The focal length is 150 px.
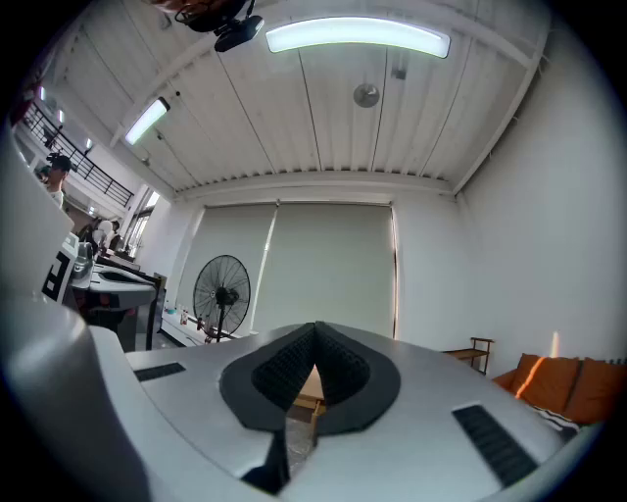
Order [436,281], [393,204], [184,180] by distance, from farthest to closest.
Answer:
[184,180] > [393,204] > [436,281]

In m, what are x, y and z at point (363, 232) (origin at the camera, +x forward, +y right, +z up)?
(1.945, 0.644, 0.216)

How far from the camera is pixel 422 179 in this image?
5.813 feet

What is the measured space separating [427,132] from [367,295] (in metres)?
2.047

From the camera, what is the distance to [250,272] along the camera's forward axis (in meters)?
1.979

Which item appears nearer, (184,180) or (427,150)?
(427,150)

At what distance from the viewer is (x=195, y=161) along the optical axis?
6.272ft

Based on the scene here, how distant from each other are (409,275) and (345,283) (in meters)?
0.738

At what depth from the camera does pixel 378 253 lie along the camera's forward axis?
1.816m

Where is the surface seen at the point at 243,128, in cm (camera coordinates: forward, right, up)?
(146.3, -91.9, 151.5)

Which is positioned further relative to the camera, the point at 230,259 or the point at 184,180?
the point at 184,180

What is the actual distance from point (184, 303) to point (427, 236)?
387.9 centimetres

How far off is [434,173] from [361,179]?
1.128 metres

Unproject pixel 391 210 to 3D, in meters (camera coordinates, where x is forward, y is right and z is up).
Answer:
(2.008, 1.101, 0.565)

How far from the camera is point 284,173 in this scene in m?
2.168

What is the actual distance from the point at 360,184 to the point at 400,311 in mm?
1702

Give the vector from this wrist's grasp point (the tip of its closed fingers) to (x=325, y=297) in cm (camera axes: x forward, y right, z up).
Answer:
(161.0, 12.0, -52.8)

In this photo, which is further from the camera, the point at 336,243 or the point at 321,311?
the point at 336,243

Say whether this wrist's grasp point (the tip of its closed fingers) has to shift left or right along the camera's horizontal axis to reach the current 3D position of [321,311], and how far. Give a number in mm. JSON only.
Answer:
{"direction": "right", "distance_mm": 72}

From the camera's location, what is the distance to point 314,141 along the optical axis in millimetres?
1627

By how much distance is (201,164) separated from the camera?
78.36 inches

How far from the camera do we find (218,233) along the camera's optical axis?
92.50 inches

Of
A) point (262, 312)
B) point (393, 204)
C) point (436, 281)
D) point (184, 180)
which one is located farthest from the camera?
point (184, 180)

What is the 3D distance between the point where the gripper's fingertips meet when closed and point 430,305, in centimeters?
183.1

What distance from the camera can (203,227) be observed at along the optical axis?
97.87 inches

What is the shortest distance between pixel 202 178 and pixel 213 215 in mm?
766

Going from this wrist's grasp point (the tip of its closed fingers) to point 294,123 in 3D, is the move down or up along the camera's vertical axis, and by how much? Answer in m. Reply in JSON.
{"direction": "up", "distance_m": 1.506}
